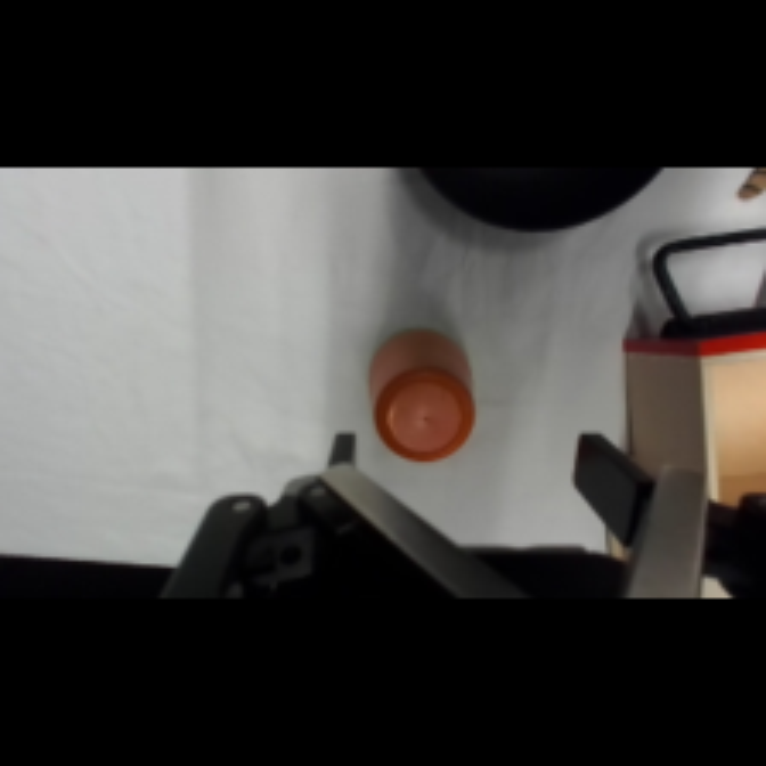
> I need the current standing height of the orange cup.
8.6 cm
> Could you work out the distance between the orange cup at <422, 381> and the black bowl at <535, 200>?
15.3 cm
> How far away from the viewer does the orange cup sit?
25.2 cm
